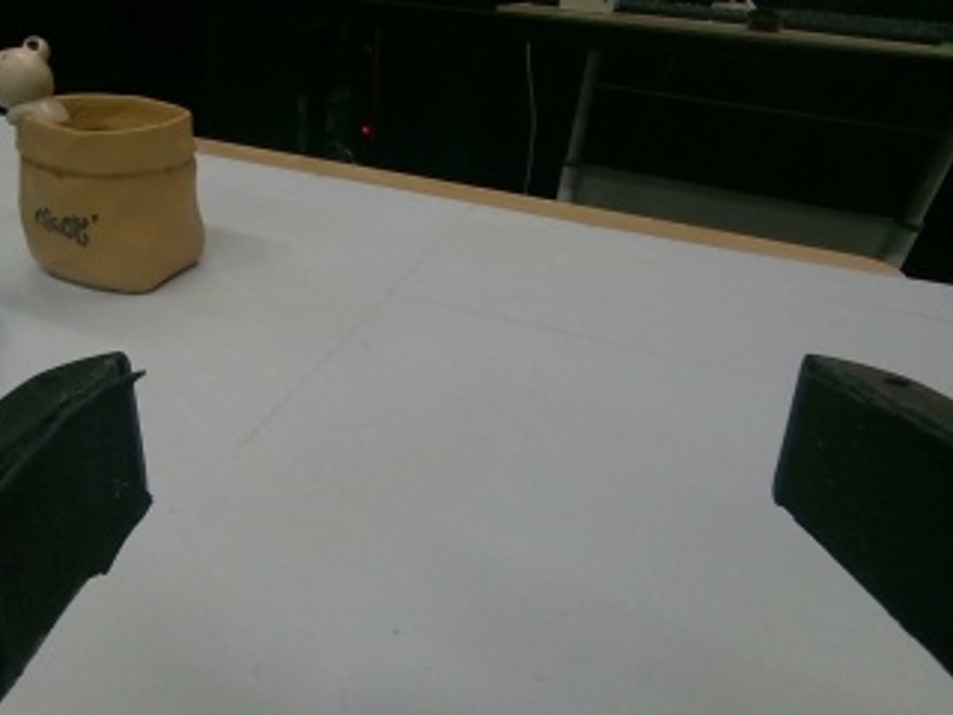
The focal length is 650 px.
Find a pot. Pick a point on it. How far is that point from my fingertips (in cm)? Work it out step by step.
Where the fingertips would meet: pixel (455, 394), depth ≈ 11.2 cm
Pot: pixel (108, 189), depth ≈ 27.7 cm
Forward = object depth - fingertip depth = 27.7 - 11.2 = 16.5 cm
Right of the fingertips ≈ -13.6 cm
Down from the fingertips ≈ -7.9 cm
Straight-line distance = √(forward² + right² + down²) = √(16.5² + (-13.6)² + (-7.9)²) = 22.8 cm
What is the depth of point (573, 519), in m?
0.20
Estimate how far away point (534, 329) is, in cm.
29.9
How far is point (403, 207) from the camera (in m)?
0.43
